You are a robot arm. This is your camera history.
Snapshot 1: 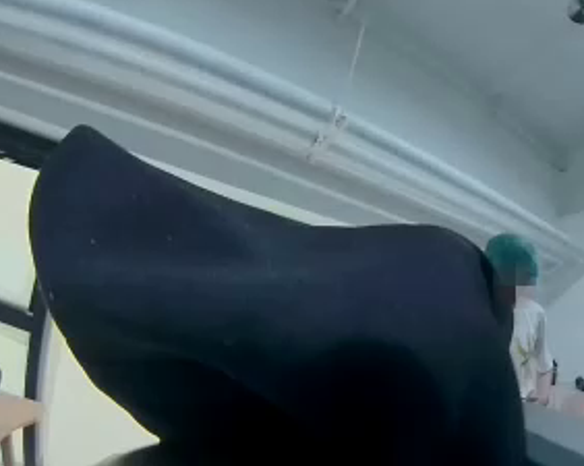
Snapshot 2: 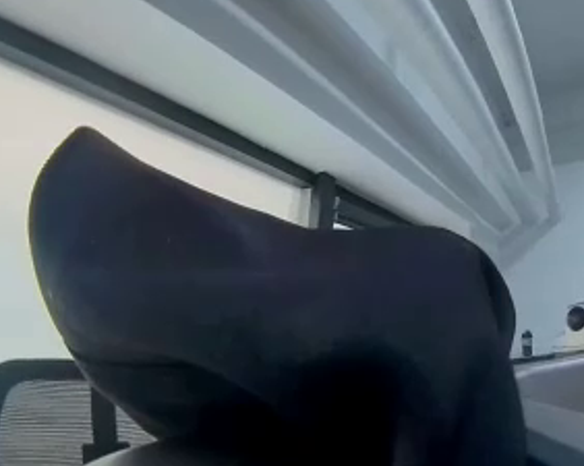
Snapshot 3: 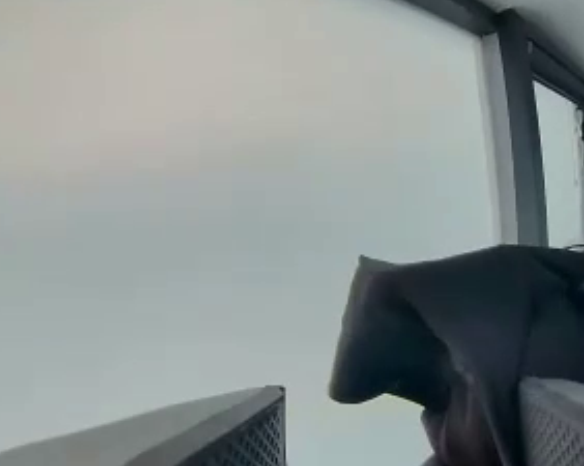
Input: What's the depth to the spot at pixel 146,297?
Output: 1.4 ft
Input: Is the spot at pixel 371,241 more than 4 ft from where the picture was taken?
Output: no
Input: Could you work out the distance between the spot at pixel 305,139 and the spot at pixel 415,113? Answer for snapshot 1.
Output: 3.3 ft
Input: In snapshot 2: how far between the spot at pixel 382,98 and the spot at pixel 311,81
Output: 1.2 ft
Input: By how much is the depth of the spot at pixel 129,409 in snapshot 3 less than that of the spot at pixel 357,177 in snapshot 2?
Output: 2.6 ft
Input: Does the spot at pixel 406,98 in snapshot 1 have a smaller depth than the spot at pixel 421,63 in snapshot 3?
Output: no
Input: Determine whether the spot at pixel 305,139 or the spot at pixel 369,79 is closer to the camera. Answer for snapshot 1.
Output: the spot at pixel 305,139
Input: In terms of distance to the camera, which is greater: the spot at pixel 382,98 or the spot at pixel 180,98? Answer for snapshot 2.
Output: the spot at pixel 382,98
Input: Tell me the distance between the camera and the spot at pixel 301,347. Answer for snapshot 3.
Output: 1.7 ft
